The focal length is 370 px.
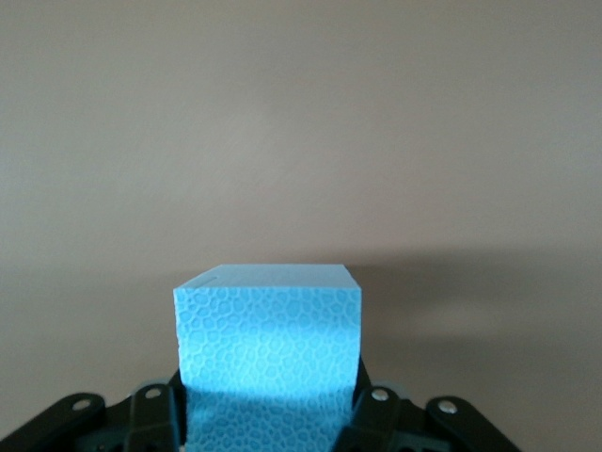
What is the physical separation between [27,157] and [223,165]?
0.409 ft

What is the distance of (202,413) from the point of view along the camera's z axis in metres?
0.116

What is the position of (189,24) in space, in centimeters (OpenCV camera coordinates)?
(-6.8, -12.1, 21.5)

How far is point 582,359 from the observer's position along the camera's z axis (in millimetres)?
205

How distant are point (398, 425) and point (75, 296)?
21.0 cm

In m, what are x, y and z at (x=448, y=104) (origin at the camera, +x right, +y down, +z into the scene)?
(0.082, -0.069, 0.205)

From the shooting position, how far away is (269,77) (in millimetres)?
213

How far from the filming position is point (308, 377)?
11.4cm

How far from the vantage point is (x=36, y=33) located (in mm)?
221

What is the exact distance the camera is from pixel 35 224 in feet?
0.742

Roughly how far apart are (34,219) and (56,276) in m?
0.038

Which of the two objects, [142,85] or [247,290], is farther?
[142,85]

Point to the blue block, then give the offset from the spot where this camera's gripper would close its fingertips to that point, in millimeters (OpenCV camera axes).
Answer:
(268,353), offset (0, -21, -51)

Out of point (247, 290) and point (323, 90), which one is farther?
point (323, 90)

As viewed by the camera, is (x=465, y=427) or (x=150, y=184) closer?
(x=465, y=427)

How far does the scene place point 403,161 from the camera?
20.9 cm

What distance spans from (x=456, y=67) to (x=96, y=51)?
8.39 inches

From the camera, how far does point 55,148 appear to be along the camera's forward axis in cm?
22.3
